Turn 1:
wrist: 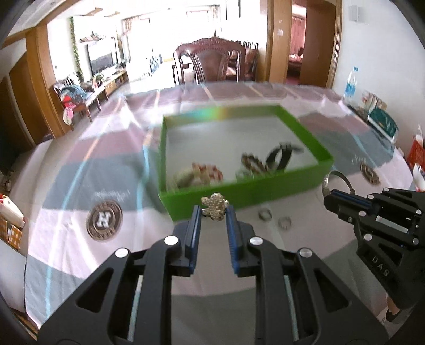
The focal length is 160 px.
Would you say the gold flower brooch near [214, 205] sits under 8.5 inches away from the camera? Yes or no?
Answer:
Yes.
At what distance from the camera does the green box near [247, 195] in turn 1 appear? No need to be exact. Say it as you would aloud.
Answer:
Nine inches.
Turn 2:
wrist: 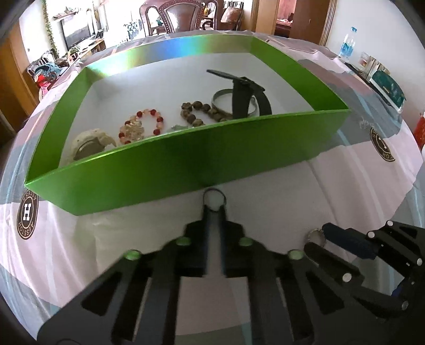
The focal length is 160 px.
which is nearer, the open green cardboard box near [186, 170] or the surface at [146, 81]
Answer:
The open green cardboard box near [186, 170].
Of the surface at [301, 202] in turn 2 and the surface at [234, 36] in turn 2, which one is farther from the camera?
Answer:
The surface at [234, 36] in turn 2.
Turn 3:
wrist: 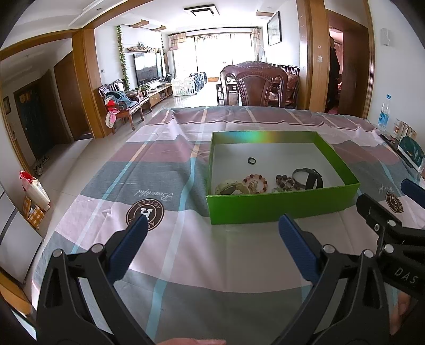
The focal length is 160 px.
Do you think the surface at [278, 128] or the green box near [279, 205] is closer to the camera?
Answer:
The green box near [279, 205].
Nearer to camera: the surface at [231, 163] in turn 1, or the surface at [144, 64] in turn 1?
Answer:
The surface at [231, 163] in turn 1.
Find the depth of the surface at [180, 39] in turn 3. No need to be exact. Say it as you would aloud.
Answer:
One hundred seventy-three inches.
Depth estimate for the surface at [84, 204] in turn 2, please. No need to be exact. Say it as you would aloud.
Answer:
Four inches.
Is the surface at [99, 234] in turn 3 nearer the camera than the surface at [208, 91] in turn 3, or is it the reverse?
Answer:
The surface at [99, 234] in turn 3.
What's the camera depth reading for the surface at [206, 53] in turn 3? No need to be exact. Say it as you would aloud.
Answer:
One hundred eighty-four inches.
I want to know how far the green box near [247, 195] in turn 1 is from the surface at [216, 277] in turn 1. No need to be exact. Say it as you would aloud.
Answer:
Five inches.
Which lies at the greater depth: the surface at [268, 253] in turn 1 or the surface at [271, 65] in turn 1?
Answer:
The surface at [271, 65] in turn 1.
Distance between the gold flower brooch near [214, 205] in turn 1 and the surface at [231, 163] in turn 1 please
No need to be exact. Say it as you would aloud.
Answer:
Eight inches.
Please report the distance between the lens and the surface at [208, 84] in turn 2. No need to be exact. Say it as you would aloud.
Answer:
Nine inches.
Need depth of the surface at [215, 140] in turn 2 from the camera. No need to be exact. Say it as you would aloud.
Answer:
Three inches.
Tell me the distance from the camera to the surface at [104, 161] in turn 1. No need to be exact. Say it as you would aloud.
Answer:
Thirteen inches.
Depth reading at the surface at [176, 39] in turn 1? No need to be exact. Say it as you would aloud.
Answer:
One hundred sixty inches.
